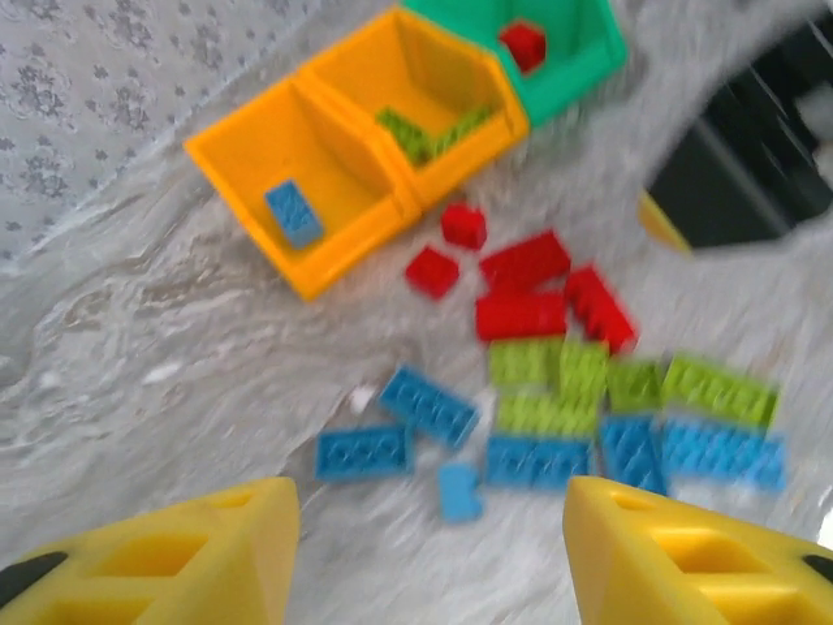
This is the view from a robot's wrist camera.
Okay, and how long is the small blue brick seen at 368,452? Answer in inches. 2.6
How far apart are the small blue brick seen at 368,452 and the red lego seen at 464,224 in real space, point to point? Answer in inches. 7.3
For the small blue brick seen at 368,452, is its width over 3 inches? no
What width must the gripper clear to close on the red lego seen at 464,224? Answer in inches. 1.5
